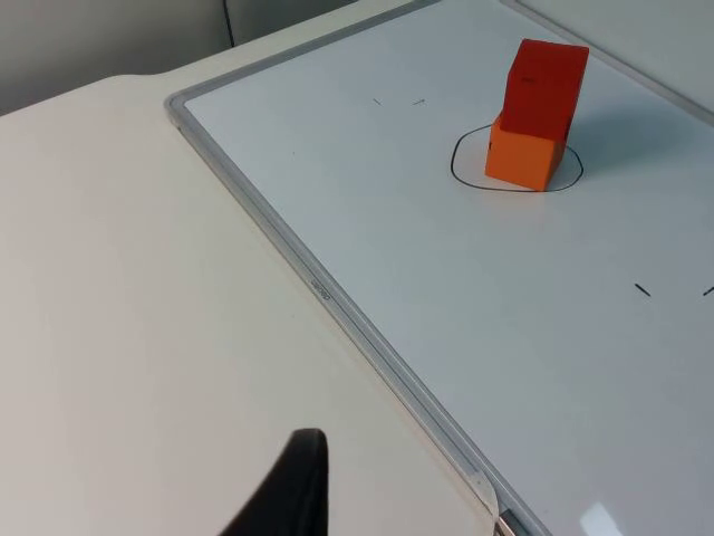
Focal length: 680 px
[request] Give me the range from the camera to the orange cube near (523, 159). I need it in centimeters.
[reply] 53.4 centimeters
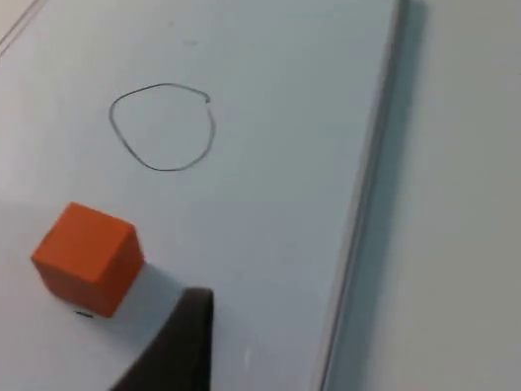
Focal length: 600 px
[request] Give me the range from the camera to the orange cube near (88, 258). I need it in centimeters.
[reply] 38.6 centimeters
